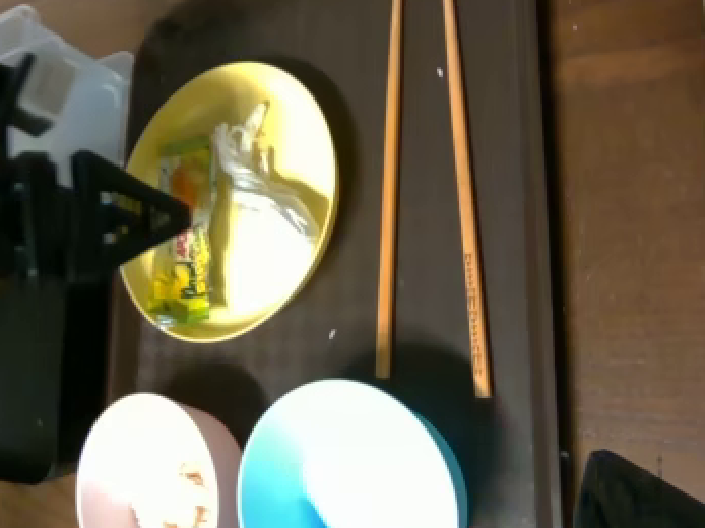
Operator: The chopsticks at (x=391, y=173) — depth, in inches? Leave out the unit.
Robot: 14.9
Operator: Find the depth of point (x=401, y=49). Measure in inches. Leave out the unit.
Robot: 15.4
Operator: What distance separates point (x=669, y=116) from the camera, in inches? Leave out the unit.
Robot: 12.6
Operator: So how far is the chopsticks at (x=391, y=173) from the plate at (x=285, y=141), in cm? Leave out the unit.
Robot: 8.2
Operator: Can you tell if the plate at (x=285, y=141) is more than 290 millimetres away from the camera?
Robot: Yes.
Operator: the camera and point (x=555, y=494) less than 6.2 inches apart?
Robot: No.
